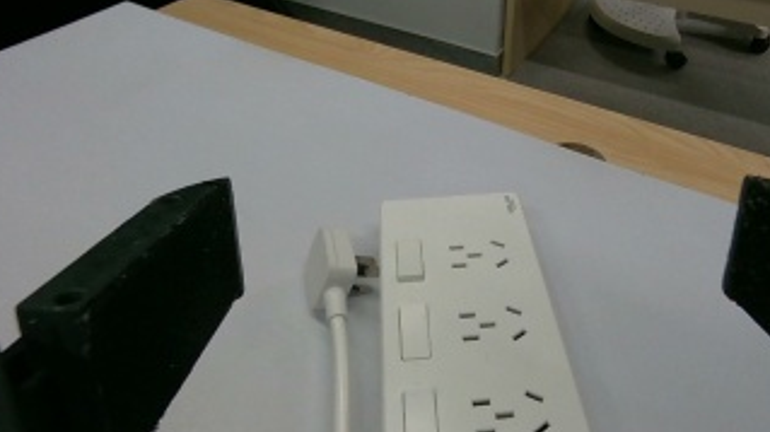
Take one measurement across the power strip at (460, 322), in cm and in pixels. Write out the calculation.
Physical span: about 8.4 cm
Edges: (382, 324), (556, 321)
Span in pixels = sqrt((556 - 382)^2 + (324 - 321)^2) = 174 px
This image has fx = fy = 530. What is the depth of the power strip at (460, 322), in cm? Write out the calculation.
Depth = focal length * physical span / span in pixels = 530 * 8.4 / 174 = 25.6 cm
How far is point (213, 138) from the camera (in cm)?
41.2
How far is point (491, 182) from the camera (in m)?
0.370
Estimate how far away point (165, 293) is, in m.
0.072
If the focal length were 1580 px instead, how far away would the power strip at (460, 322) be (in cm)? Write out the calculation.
Depth = focal length * physical span / span in pixels = 1580 * 8.4 / 174 = 76.3 cm
